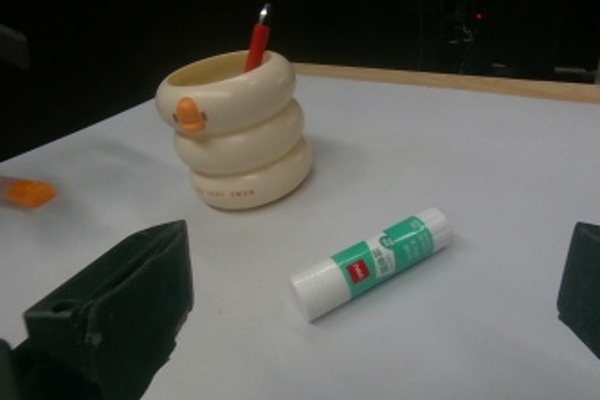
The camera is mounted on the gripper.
<question>Estimate the true distance between the orange eraser located at column 15, row 191 and the green-and-white glue stick located at column 370, row 263. [m]</question>
<answer>about 0.374 m</answer>
<question>Determine the physical width of the green-and-white glue stick located at column 370, row 263. [m]</question>
<answer>about 0.023 m</answer>
<question>Tell me the distance from the camera to the orange eraser located at column 15, row 191. [m]</question>
<answer>about 0.378 m</answer>
